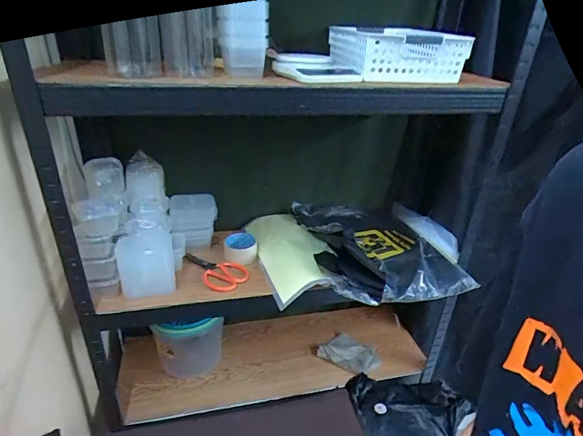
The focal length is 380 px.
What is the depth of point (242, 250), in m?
0.956
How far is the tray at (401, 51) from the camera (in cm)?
81.6
